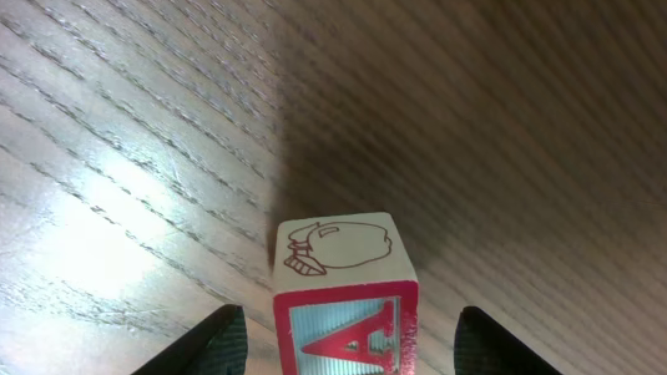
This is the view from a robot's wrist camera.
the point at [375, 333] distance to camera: 8.6cm
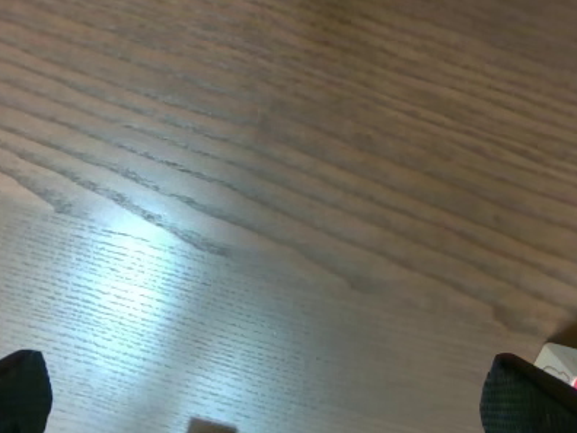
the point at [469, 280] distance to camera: 25.7cm
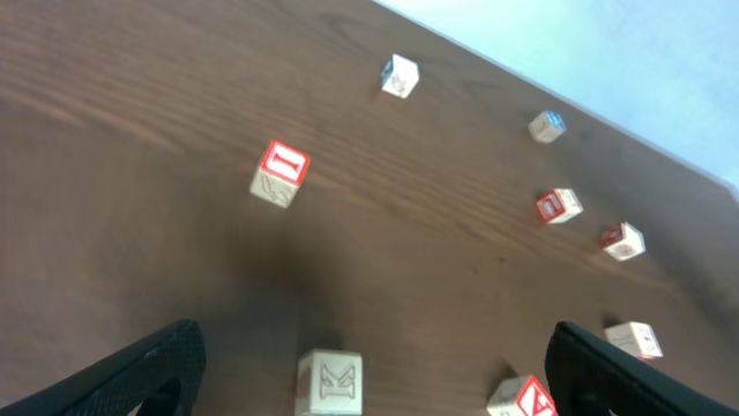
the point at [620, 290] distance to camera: 43.4cm
